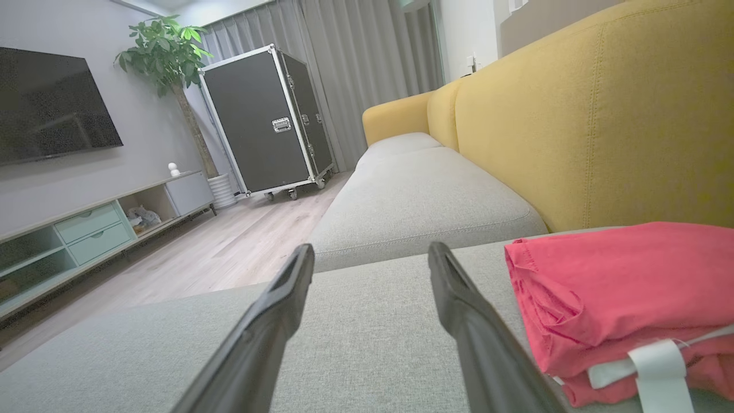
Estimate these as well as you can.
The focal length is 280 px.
**Question:** Could you check which is nearer to the camera, pixel (x=483, y=119) or the low TV cabinet located at (x=85, y=229)?
**Answer:** Pixel (x=483, y=119)

**Question:** Find the distance between the black wheeled case located at (x=263, y=123) and the camera. No need to be exact.
**Answer:** About 2.5 m

**Question:** I'm trying to figure out if the garment located at (x=619, y=292) or pixel (x=191, y=67) is closer to the camera. Which?
**Answer:** The garment located at (x=619, y=292)

**Question:** If I'm looking through this camera, how far away is pixel (x=444, y=81)? No need to be exact.
**Answer:** About 3.2 m

**Question:** Tell me if pixel (x=325, y=283) is nearer to the camera than 0.19 m. (yes/no)
**Answer:** No

**Question:** Give the 3D distance separating the black wheeled case located at (x=263, y=123) and the low TV cabinet located at (x=85, y=229). No need to be exact.
**Answer:** About 1.5 m

**Question:** What distance is there between pixel (x=483, y=119) and the garment located at (x=619, y=292)? No need to be exact.
**Answer:** About 0.9 m

